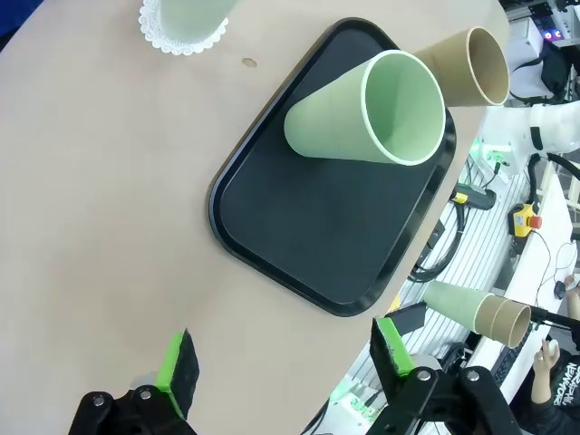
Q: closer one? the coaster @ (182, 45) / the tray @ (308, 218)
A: coaster
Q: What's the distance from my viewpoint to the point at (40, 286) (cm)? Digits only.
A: 26.5
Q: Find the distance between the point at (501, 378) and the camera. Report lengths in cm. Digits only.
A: 82.1
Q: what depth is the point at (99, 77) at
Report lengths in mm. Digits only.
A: 264
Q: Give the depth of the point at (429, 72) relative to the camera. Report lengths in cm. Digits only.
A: 22.2
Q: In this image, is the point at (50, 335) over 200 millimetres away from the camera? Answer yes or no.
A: yes
